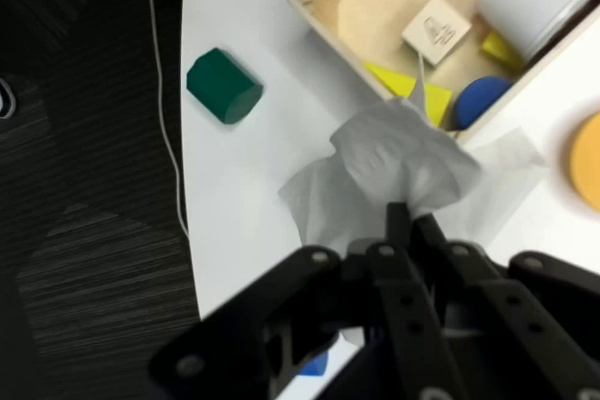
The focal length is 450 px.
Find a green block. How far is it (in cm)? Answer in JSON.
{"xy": [224, 87], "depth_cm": 29.9}
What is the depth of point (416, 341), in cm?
8.4
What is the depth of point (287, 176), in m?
0.336
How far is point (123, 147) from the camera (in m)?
1.203
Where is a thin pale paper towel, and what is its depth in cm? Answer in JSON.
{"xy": [403, 157], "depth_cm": 17.0}
